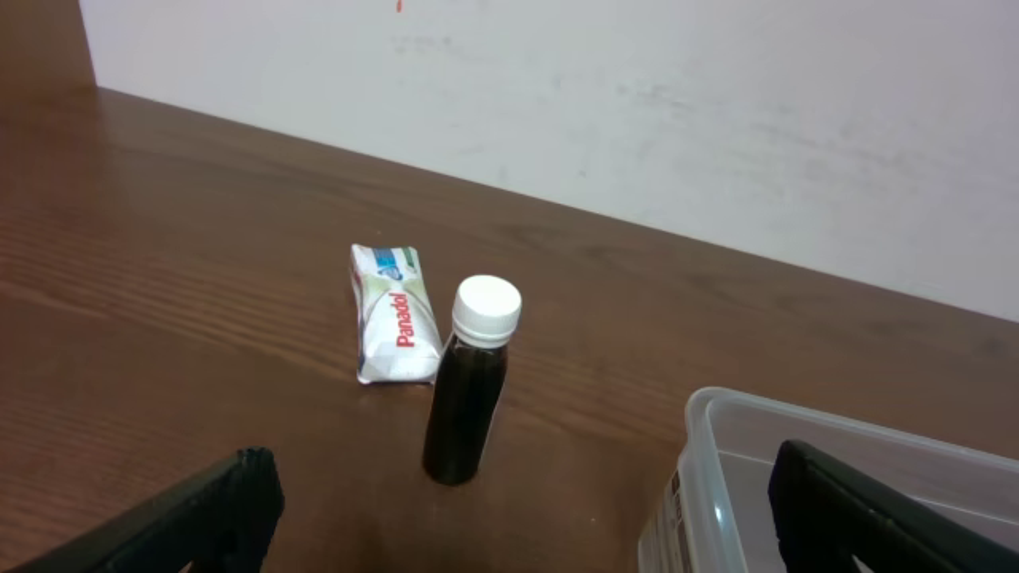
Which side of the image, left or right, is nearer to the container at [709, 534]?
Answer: right
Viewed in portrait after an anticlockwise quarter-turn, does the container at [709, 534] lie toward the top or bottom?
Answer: top
